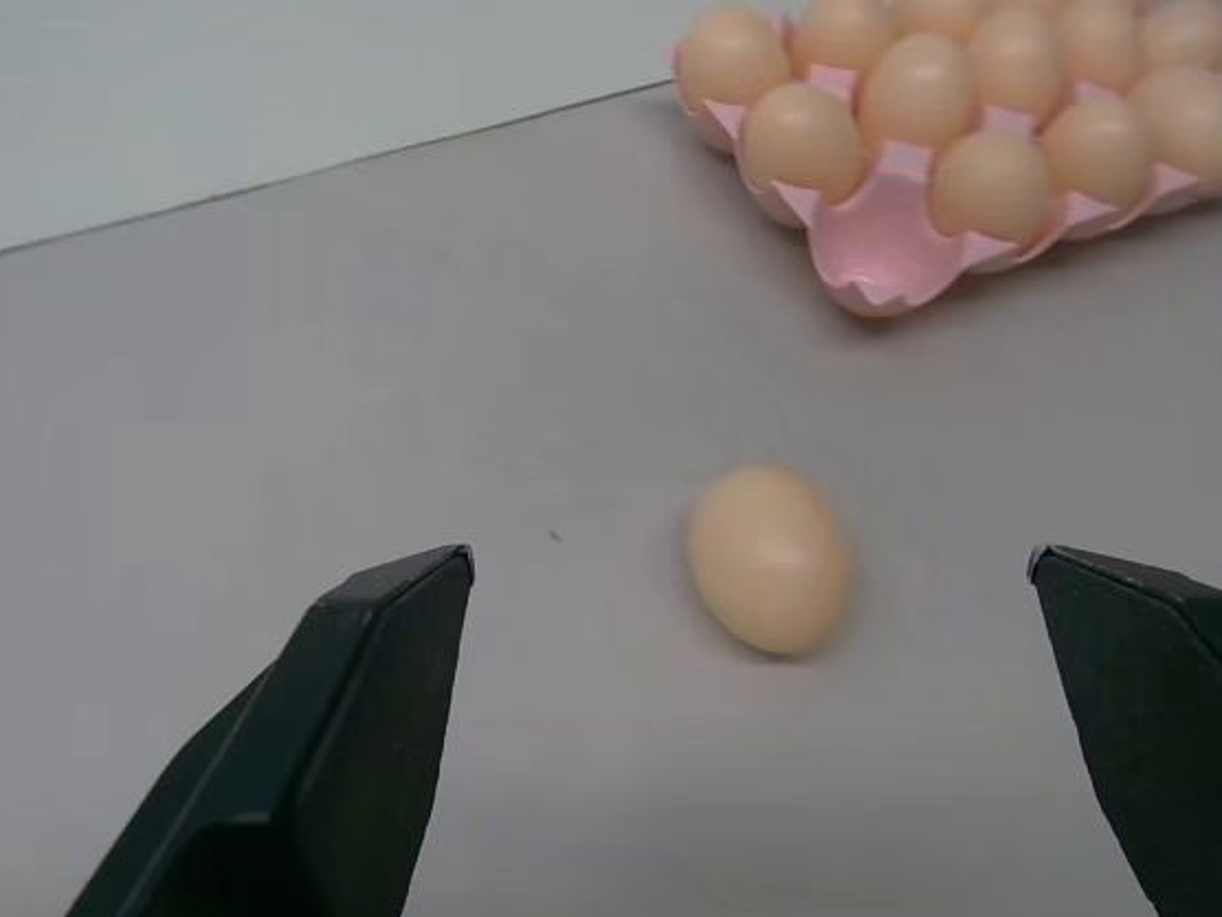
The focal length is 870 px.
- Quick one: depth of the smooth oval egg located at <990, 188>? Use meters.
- 0.269 meters
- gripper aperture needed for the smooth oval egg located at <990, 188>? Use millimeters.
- 38 millimeters
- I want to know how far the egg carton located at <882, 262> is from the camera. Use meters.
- 0.288 meters
